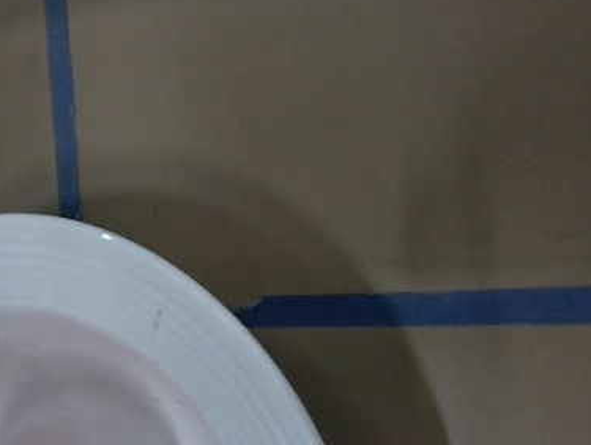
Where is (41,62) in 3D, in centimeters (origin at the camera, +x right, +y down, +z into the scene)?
(-9.0, -5.7, 25.8)

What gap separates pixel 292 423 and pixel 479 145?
9.1 cm

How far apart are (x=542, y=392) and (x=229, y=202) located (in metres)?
0.107

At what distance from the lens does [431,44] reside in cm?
20.8

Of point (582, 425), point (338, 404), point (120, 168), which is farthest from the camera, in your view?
point (120, 168)

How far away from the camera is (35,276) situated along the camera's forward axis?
0.738 feet

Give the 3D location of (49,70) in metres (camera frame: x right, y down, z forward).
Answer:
(-0.087, -0.054, 0.257)

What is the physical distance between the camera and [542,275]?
199 millimetres

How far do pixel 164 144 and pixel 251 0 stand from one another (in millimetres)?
54

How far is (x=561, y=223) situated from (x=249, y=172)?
0.092 m

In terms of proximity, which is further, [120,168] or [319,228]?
[120,168]

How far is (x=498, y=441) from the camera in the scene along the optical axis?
0.204 metres

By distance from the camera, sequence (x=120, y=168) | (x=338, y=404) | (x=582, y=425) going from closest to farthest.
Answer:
(x=582, y=425) < (x=338, y=404) < (x=120, y=168)

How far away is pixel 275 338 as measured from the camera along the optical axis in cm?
22.8

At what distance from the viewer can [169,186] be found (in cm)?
24.0

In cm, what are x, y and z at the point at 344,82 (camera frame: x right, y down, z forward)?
(1.4, -4.1, 21.7)

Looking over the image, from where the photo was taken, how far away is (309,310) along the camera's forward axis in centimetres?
22.3

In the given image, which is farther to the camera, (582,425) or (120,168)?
(120,168)

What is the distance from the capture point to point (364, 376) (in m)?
0.217

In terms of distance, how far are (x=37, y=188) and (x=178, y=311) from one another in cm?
9.1

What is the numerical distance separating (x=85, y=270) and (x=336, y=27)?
0.340ft

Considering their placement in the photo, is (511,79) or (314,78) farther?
(314,78)

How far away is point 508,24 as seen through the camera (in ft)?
0.657
